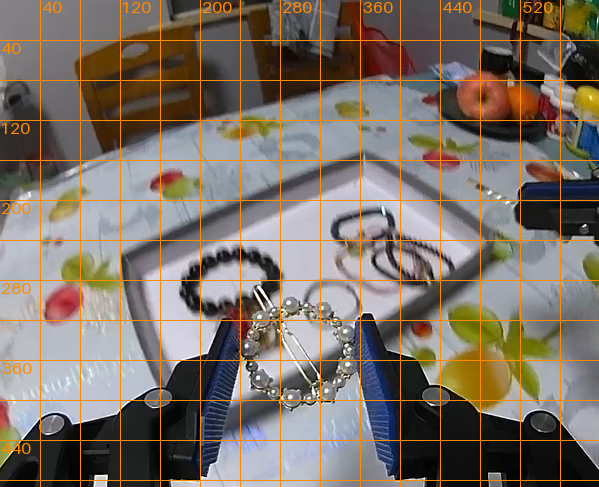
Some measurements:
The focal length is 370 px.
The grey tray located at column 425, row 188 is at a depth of 363 millimeters.
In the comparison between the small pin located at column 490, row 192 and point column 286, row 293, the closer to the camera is point column 286, row 293.
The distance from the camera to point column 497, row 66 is 680 millimeters.
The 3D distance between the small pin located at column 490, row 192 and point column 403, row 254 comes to 170 millimeters.
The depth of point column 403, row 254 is 340 millimeters.
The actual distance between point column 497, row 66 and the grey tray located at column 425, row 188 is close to 568 millimeters.
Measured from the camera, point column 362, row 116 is 599 millimeters away.
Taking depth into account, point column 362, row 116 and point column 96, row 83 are 982 millimeters apart.
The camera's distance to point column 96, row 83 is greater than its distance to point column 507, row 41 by 158 millimeters.
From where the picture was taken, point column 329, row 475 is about 200 millimeters away.
